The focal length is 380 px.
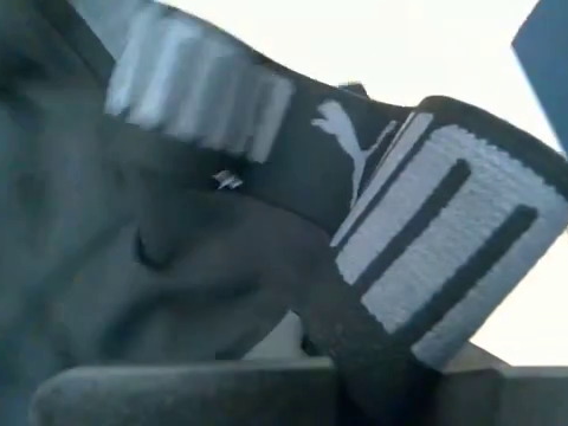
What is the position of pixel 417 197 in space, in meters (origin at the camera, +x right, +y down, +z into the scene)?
(0.021, -0.003, 0.060)

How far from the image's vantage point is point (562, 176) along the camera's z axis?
49 mm

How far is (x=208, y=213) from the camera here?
0.162 meters

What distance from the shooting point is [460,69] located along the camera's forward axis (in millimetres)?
212

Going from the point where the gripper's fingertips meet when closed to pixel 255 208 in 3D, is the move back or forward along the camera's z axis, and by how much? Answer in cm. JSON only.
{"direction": "forward", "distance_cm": 5.2}

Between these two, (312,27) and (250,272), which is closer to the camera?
(250,272)

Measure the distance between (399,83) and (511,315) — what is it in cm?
12.7

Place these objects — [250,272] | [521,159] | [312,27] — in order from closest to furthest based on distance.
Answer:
[521,159]
[250,272]
[312,27]

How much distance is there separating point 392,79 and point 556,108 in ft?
0.270

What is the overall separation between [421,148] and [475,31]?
0.215 m

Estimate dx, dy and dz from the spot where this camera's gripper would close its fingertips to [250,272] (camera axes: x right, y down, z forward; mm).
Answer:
(-32, 4, 47)

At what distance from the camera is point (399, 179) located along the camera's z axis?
2.48 inches

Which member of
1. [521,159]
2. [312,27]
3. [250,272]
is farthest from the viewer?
[312,27]

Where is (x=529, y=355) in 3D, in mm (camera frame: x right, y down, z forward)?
(107, 62, 158)

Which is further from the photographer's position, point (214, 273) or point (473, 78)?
point (473, 78)

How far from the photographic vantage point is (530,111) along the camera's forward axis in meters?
0.197

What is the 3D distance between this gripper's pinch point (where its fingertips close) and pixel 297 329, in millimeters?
43

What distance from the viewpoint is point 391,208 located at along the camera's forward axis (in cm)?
6.4

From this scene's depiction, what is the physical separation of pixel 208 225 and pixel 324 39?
117mm

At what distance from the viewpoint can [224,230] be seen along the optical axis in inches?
6.35

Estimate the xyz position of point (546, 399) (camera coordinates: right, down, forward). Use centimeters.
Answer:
(2.5, 1.8, 3.4)

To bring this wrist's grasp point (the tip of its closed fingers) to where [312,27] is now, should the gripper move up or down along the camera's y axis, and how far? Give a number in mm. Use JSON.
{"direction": "up", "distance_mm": 118}

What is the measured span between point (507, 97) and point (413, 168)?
0.192 m

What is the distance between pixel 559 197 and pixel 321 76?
0.521 feet

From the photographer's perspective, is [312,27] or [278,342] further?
[312,27]

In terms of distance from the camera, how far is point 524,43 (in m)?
0.190

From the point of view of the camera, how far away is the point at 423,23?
0.720 feet
